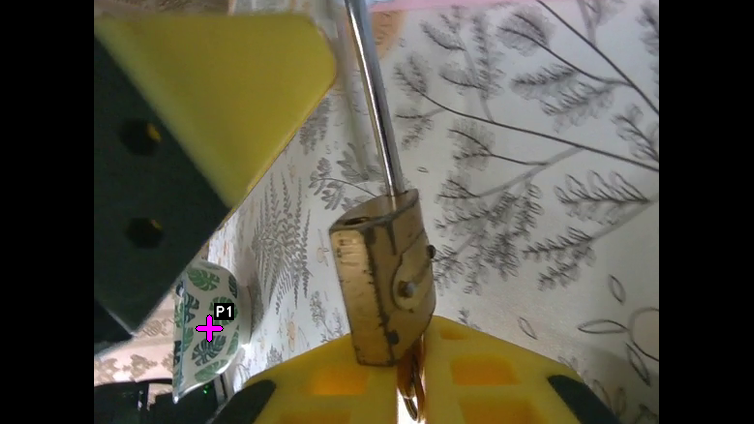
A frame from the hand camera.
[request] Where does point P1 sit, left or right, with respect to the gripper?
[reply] Left
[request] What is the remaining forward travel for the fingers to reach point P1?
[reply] 14.8 centimetres
